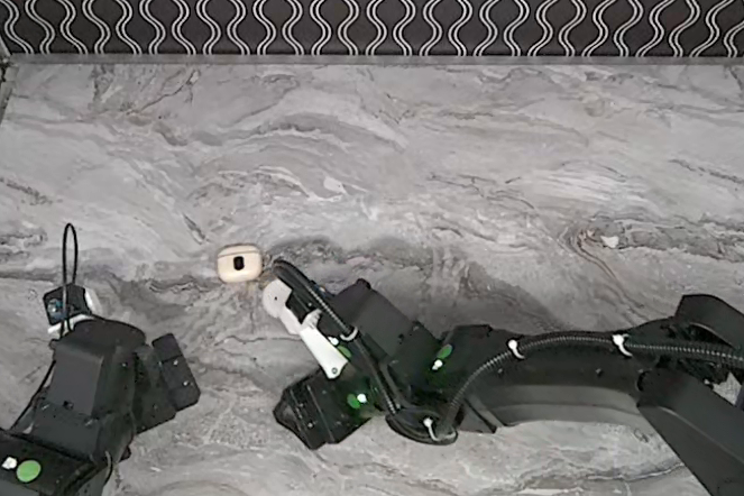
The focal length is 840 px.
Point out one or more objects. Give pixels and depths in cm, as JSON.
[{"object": "beige earbud charging case", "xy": [236, 265], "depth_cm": 99.2}]
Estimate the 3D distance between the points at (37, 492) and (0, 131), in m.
0.694
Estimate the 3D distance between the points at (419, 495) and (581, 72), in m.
0.653
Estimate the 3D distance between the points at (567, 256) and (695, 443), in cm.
54.5
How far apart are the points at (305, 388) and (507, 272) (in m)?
0.329
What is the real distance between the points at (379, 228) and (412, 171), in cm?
10.0
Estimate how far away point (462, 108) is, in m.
1.174
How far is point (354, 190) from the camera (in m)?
1.085
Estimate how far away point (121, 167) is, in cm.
110.7
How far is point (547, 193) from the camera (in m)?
1.086
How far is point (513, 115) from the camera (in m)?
1.171
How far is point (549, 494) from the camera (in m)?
0.855
